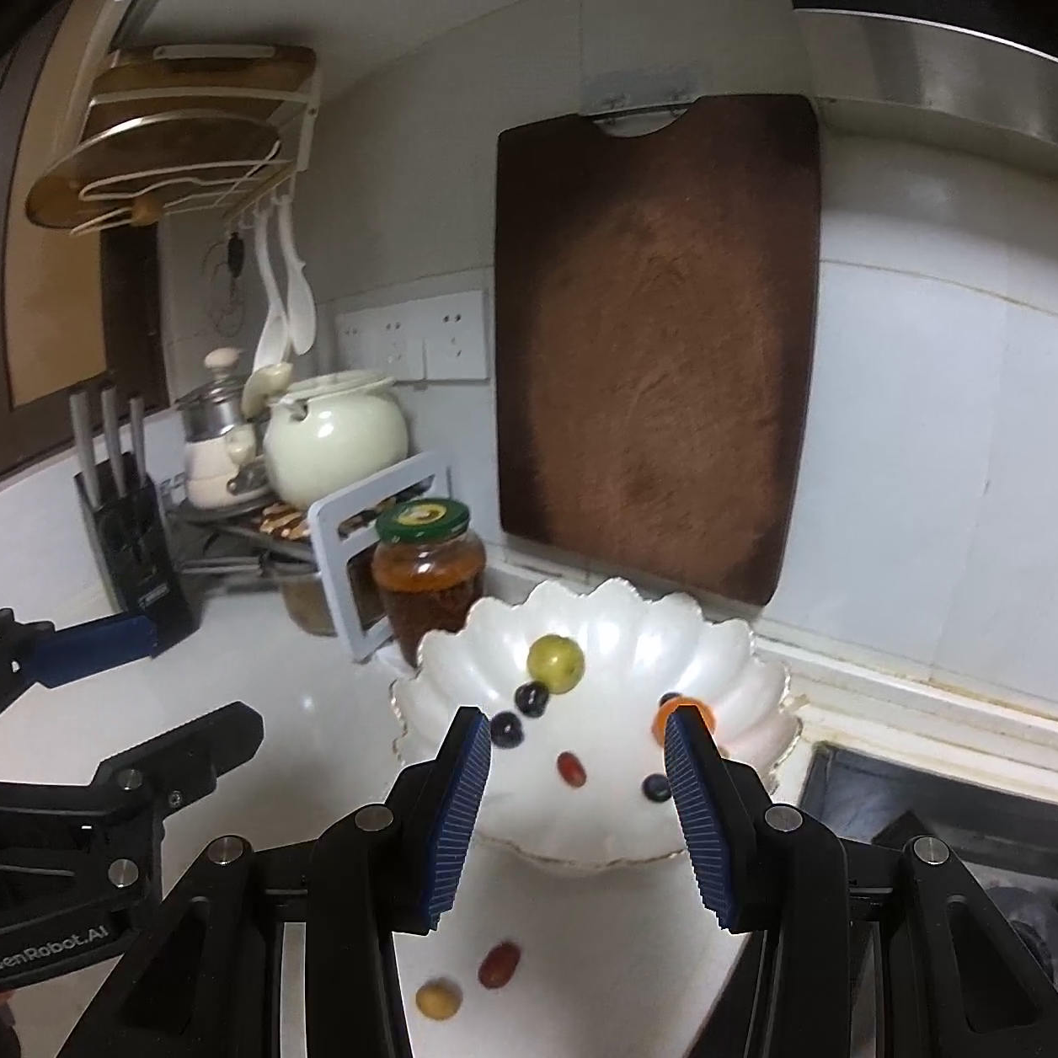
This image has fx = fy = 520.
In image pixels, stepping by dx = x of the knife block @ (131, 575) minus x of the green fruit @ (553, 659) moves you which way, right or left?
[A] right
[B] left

[B] left

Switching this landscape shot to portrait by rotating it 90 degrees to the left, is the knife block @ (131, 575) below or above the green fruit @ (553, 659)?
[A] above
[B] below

[B] below

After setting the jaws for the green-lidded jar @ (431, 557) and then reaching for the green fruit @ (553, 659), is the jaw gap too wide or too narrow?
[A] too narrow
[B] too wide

[B] too wide

